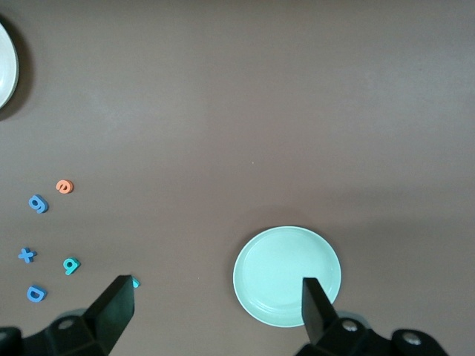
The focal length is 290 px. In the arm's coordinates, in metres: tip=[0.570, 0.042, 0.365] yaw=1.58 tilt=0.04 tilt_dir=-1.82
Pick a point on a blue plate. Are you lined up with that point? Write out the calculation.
Blue plate: pixel (284, 255)
Spot straight below the gripper: (238, 189)
Error right in the image ≈ 0.086 m
Error up in the image ≈ -0.127 m
Image right, in the arm's axes = (cos(yaw), sin(yaw)) = (cos(1.58), sin(1.58)) = (-0.009, 1.000)
Image up, in the arm's axes = (-sin(yaw), cos(yaw)) = (-1.000, -0.009)
Move = error right · image right + error up · image up = 0.086 · (-0.009, 1.000) + (-0.127) · (-1.000, -0.009) = (0.126, 0.087) m
New position = tip + move = (0.570, 0.042) + (0.126, 0.087) = (0.696, 0.129) m
Length of the move = √(0.126² + 0.087²) = 0.153 m
Lined up (within 0.02 m)? 0.153 ≥ 0.02, so no
